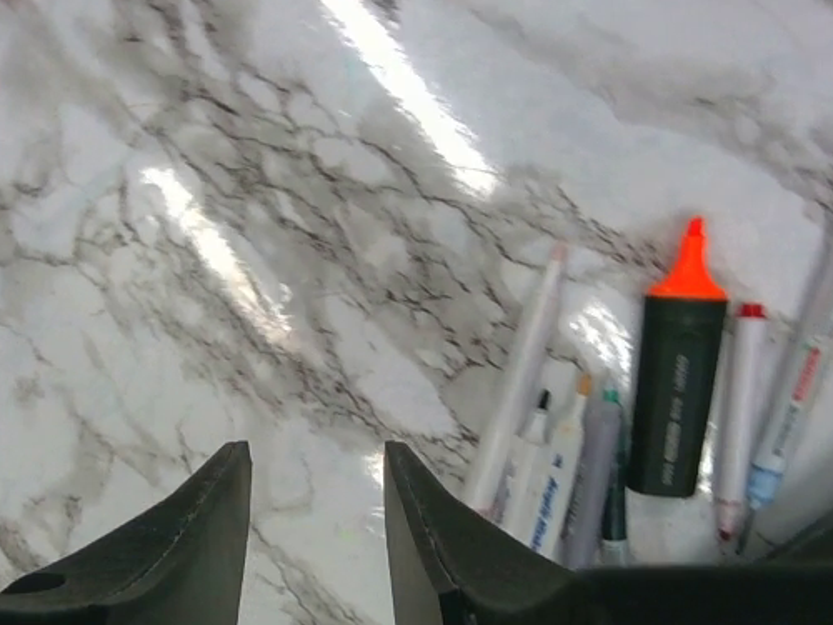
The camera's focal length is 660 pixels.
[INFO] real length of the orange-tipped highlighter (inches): 3.9
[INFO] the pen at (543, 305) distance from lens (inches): 9.4
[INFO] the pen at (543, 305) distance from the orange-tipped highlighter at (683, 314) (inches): 1.8
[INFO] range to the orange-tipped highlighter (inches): 8.8
